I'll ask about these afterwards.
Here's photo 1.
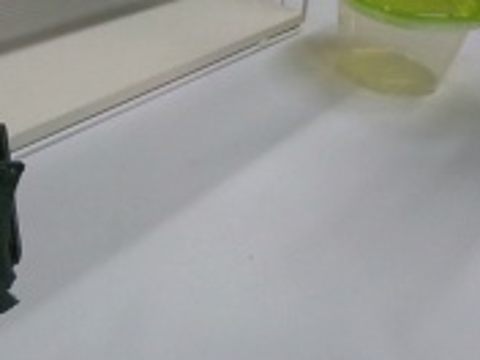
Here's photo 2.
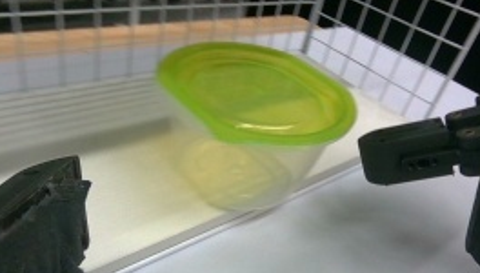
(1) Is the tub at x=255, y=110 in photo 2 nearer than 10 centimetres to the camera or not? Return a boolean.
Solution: False
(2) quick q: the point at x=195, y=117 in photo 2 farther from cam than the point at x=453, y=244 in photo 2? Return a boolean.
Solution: False
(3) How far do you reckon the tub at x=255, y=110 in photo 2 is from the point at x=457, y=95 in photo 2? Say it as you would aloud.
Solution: Thirty-five centimetres.
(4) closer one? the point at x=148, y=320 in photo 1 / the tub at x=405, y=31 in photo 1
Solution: The point at x=148, y=320 in photo 1.
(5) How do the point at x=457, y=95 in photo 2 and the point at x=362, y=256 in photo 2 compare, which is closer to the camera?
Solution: The point at x=362, y=256 in photo 2.
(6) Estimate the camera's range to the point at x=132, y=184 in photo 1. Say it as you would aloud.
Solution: Twenty-nine centimetres.
